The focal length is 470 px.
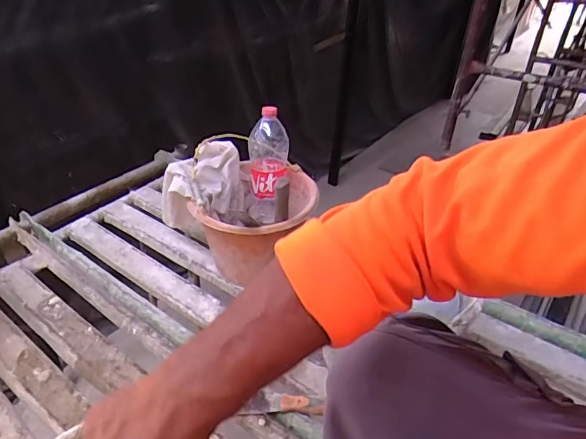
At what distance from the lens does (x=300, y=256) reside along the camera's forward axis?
0.336m

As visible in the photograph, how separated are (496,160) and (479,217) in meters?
0.037

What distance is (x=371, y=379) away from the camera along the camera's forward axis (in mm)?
395

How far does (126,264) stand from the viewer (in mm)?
1103

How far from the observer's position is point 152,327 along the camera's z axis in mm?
930

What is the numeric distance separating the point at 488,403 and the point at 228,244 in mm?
636

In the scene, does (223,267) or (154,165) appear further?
(154,165)

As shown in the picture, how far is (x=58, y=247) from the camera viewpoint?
1133 mm

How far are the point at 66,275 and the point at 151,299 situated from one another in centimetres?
22.5

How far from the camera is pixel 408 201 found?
1.067ft

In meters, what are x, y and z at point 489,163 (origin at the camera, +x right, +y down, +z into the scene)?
(0.122, -0.035, 0.306)

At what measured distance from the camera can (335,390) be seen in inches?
16.18

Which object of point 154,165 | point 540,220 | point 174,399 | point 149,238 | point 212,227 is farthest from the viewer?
point 154,165

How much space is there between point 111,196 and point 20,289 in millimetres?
479

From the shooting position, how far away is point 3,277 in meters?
1.015

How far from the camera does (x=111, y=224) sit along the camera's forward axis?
1.253 m

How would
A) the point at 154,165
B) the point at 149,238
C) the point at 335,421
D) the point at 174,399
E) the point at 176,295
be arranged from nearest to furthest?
the point at 174,399 < the point at 335,421 < the point at 176,295 < the point at 149,238 < the point at 154,165

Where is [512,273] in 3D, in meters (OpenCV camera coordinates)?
(0.130, 0.032, 0.290)

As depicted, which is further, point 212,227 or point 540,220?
point 212,227

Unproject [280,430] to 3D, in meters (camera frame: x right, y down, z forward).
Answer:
(-0.022, 0.343, 0.758)

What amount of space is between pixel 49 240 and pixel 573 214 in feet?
3.887

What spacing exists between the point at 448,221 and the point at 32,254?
1.084m

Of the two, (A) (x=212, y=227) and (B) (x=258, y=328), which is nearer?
(B) (x=258, y=328)
